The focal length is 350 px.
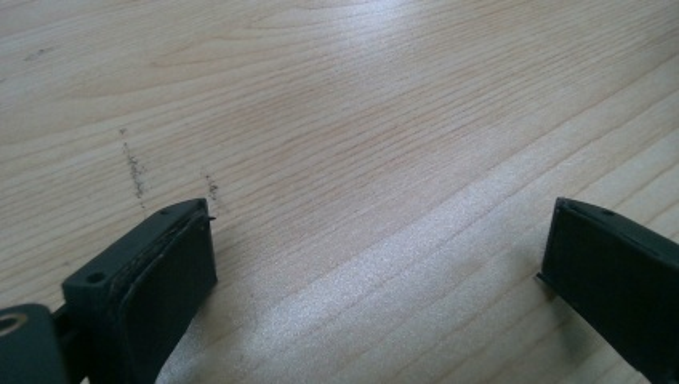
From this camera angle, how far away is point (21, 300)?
0.309 feet

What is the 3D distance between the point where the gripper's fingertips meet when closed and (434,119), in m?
0.039

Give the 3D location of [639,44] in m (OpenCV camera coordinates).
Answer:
(0.118, -0.057, 0.134)

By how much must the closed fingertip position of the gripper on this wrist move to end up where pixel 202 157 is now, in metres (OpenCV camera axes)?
(-0.055, -0.018, 0.001)

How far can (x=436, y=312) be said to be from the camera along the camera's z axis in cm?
9.1

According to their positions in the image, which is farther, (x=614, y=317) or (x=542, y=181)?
(x=542, y=181)

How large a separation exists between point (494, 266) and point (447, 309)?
0.061ft

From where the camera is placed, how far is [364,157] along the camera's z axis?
0.370 feet

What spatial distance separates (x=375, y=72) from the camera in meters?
0.129

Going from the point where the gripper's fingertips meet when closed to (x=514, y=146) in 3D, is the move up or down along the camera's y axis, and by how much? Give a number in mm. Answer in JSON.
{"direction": "up", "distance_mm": 21}

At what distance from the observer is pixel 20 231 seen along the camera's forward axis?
10.3cm

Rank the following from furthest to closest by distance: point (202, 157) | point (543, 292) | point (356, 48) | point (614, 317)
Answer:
1. point (356, 48)
2. point (202, 157)
3. point (543, 292)
4. point (614, 317)

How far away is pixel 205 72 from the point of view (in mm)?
131

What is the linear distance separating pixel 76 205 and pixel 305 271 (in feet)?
0.246

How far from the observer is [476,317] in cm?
9.0

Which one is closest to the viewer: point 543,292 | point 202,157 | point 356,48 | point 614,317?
point 614,317

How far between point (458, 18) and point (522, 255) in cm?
10.0

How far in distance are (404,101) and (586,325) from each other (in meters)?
0.085

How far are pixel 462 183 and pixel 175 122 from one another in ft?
0.323

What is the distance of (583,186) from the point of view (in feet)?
0.350

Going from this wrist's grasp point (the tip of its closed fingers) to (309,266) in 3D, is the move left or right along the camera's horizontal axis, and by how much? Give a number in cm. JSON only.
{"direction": "left", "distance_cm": 1.9}

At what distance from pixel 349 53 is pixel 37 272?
4.86 inches

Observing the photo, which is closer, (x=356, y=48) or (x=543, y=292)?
(x=543, y=292)

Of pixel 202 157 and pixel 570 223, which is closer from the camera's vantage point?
pixel 570 223

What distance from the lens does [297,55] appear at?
0.134 meters

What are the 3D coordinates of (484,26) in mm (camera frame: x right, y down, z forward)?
(59, -67, 140)

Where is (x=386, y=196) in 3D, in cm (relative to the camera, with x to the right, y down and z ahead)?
(1.5, 0.1, 10.6)
